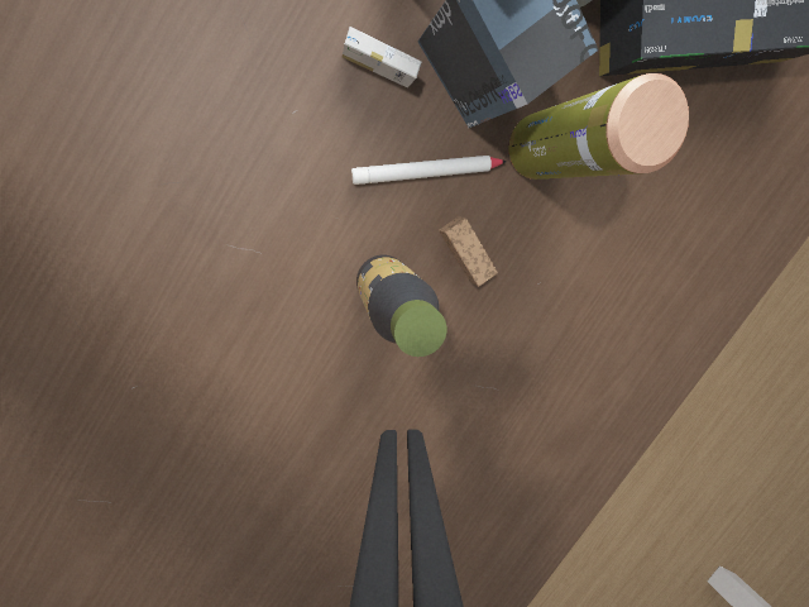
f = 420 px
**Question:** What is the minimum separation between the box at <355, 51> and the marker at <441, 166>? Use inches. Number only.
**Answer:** 2.2

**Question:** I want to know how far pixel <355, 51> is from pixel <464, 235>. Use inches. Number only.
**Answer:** 6.1

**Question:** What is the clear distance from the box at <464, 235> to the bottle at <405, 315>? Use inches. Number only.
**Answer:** 1.6

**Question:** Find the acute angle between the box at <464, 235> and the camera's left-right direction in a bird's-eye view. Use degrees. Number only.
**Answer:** 57

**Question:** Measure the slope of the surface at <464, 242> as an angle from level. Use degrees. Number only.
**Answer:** 0

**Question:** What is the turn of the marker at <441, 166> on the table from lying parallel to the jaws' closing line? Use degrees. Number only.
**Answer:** 5

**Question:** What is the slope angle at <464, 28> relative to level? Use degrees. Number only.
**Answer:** 90

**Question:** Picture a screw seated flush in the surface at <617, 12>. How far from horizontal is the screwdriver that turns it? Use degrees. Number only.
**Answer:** 0

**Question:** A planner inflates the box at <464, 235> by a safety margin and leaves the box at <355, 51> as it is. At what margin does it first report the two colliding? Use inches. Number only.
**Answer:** 4.3

